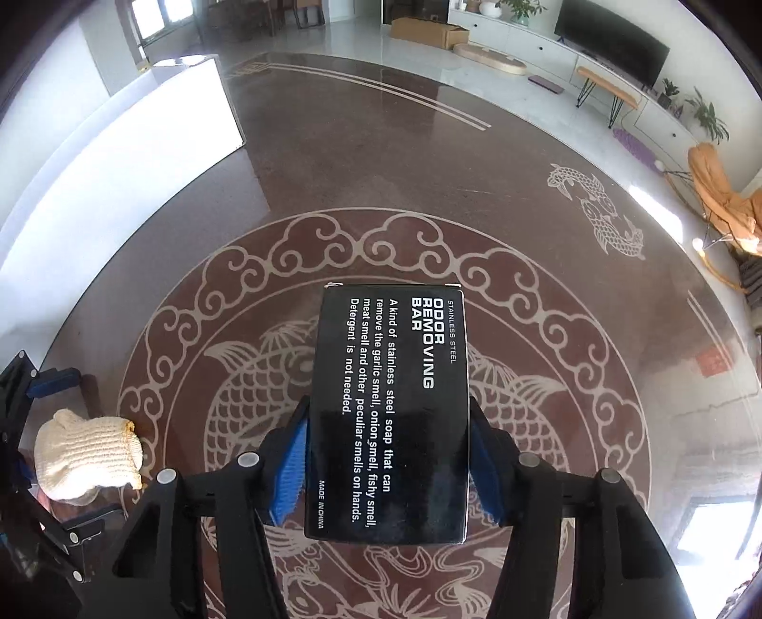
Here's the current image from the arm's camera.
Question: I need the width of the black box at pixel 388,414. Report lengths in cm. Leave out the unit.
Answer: 5.8

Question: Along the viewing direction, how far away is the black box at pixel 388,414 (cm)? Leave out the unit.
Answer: 10.0

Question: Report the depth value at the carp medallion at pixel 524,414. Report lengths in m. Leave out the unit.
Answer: 0.131

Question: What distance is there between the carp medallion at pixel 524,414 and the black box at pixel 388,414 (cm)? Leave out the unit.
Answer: 7.6

